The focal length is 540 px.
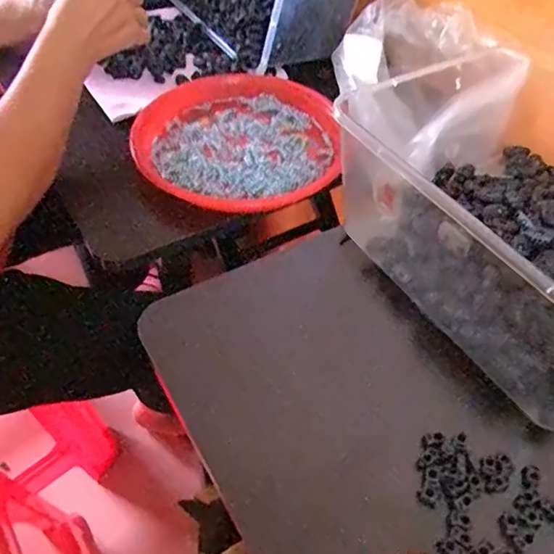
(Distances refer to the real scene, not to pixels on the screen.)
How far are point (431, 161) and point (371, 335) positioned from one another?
0.198m

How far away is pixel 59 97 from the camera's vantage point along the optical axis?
22.66 inches

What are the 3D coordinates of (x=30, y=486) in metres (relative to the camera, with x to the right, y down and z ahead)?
(-0.449, 0.380, 0.983)

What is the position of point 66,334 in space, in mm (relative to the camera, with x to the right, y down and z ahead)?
(-284, 78, 729)

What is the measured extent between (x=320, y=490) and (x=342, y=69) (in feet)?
1.541

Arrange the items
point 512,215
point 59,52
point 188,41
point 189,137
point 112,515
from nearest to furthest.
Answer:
point 512,215 → point 59,52 → point 189,137 → point 188,41 → point 112,515

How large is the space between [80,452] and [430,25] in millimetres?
922

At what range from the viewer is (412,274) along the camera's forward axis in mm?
477

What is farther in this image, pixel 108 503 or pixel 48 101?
pixel 108 503

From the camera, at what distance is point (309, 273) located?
1.758ft

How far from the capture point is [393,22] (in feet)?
2.220

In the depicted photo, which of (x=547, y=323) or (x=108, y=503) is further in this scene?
(x=108, y=503)

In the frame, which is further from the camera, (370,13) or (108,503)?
(108,503)

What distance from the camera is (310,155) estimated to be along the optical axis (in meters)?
0.616

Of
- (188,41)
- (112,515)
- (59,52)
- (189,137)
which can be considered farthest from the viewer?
(112,515)

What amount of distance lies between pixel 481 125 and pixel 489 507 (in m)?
0.393

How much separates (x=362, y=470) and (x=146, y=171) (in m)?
0.380

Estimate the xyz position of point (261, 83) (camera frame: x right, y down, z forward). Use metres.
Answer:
(-0.020, -0.252, 0.706)

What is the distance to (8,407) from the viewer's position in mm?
737

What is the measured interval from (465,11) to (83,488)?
1033mm

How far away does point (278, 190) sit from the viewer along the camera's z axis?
57.7cm

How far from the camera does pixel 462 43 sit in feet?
2.062

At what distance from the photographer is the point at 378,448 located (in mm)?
512
